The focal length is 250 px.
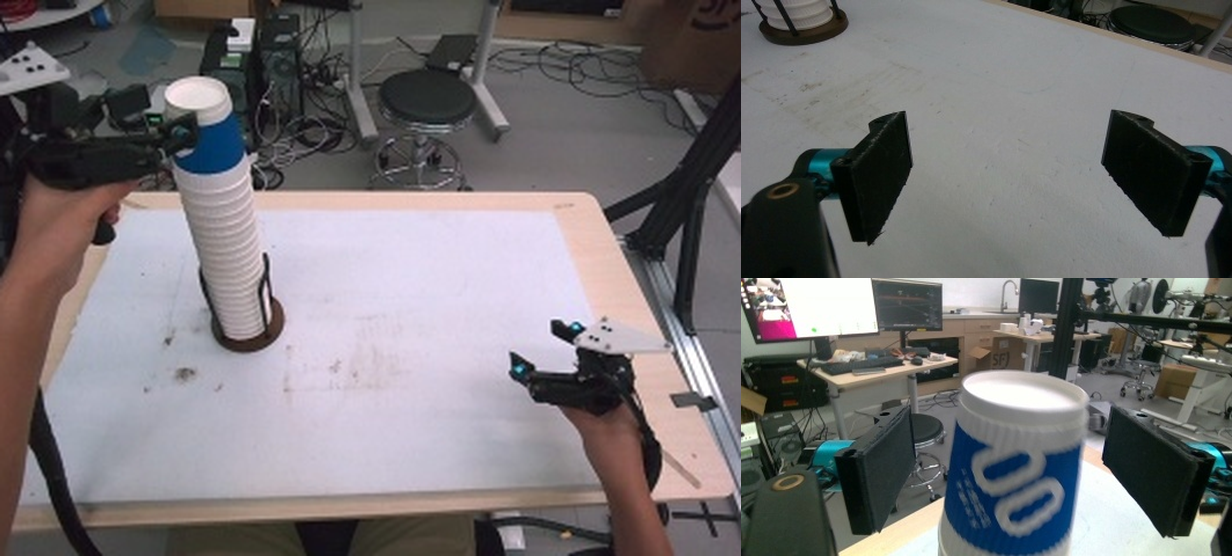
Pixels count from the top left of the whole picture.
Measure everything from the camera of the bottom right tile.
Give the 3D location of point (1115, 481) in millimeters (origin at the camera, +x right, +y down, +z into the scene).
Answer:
(335, 170, 644)

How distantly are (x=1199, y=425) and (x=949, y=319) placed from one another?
2.69 m

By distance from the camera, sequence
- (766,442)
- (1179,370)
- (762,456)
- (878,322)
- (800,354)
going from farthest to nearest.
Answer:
1. (1179,370)
2. (800,354)
3. (878,322)
4. (766,442)
5. (762,456)

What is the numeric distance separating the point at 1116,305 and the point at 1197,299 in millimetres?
3800

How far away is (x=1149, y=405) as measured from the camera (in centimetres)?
282.1

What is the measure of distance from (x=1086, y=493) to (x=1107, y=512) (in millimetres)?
61

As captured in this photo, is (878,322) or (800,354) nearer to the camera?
(878,322)

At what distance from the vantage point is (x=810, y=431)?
1.93 meters

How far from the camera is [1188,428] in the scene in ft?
7.51

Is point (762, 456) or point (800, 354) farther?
point (800, 354)

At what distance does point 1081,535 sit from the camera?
489 mm

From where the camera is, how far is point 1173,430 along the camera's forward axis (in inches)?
89.64

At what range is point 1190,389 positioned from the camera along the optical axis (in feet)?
7.39

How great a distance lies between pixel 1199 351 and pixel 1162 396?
206.0 cm

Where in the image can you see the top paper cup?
[1013,481]

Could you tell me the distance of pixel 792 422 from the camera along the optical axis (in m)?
1.44

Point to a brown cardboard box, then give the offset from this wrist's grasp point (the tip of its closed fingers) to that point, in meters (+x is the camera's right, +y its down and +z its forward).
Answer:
[996,357], offset (0.097, -0.600, 2.445)

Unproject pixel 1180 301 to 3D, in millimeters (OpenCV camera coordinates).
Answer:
(3089, -1807, 3946)

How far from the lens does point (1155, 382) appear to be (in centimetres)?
337.2
